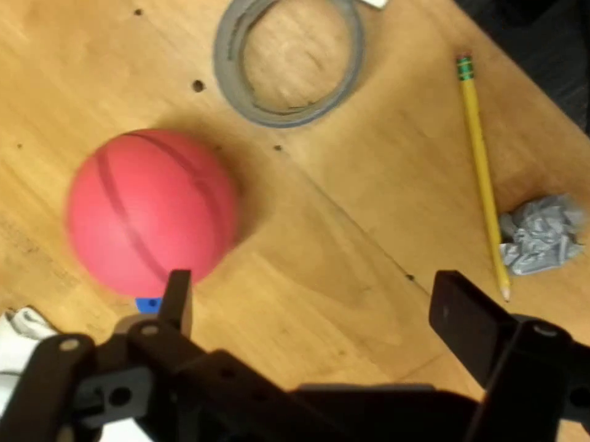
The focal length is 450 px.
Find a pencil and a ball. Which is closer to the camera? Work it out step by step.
Pencil: at (482, 172), depth ≈ 30.7 cm
Ball: at (147, 215), depth ≈ 27.4 cm
Comparison: 27.4 < 30.7
Answer: ball
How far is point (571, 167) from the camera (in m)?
0.30
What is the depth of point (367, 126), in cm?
32.4
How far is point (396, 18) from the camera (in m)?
0.30
